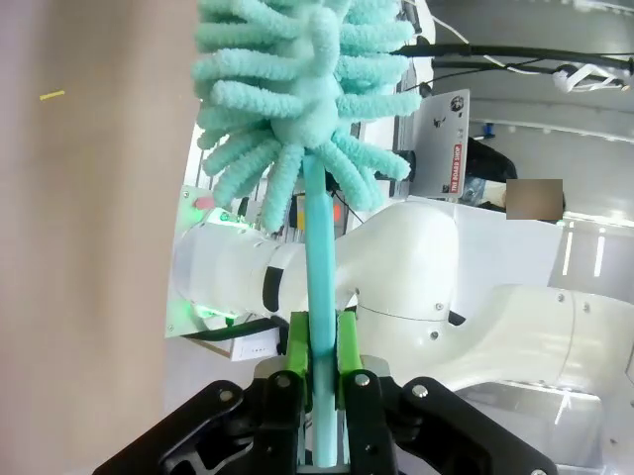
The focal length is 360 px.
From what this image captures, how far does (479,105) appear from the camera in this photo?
2.301 m

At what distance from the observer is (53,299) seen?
0.810 ft

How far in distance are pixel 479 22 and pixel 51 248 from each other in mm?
3166

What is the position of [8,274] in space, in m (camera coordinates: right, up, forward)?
(-0.245, -0.025, 0.207)

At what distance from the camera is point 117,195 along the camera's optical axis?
0.294m

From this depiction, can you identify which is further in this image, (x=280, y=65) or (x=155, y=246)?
(x=155, y=246)

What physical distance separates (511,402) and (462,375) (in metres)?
2.523

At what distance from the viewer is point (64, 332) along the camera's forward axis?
0.845 ft

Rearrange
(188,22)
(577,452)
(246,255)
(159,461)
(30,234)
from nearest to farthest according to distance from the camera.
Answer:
(159,461)
(30,234)
(188,22)
(246,255)
(577,452)

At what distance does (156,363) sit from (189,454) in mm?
322

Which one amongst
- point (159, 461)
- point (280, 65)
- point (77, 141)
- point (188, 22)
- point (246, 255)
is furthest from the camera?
point (246, 255)

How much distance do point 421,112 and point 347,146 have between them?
3.611 feet

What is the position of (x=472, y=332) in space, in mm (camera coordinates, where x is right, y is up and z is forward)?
(166, -96, 356)

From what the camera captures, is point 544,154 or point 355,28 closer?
point 355,28

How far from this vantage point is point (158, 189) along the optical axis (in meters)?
0.334

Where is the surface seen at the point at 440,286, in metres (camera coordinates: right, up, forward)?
(0.131, -0.047, 0.367)

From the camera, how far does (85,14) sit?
21.8 cm

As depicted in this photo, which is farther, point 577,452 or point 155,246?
point 577,452

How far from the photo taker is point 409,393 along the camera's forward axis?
98mm

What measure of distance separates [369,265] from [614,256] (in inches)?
93.79

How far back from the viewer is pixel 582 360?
0.988ft

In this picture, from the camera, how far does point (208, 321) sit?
0.572 meters

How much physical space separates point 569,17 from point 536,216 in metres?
2.005
